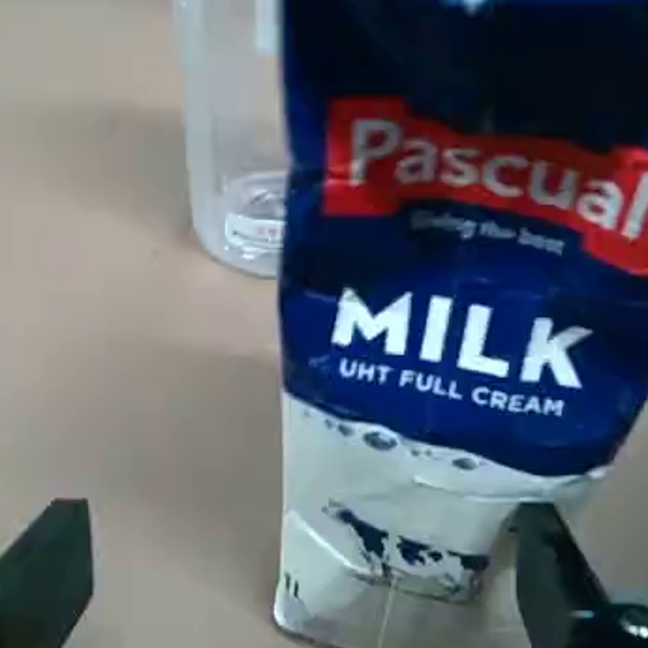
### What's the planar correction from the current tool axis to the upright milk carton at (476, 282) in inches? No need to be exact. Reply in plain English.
1 in right and 2 in up.

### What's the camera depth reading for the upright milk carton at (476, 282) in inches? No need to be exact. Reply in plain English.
The depth is 5 in.

